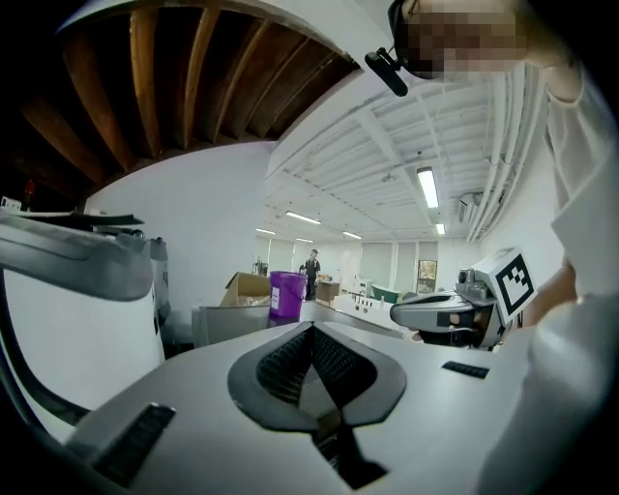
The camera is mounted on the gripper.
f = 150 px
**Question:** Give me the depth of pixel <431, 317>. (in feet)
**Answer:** It's roughly 0.4ft from the lens.

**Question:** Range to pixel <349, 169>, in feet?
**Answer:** About 7.1ft.

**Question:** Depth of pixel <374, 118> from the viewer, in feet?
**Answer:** About 3.7ft from the camera.

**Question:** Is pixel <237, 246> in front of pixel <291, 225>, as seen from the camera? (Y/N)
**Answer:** Y

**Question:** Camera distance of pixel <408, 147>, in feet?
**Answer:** Its depth is about 4.7ft.

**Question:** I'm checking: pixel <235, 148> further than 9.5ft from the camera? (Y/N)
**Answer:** N

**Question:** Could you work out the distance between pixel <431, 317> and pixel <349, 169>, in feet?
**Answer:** They're about 8.3ft apart.

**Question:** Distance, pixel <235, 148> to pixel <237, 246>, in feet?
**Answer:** Roughly 3.5ft.

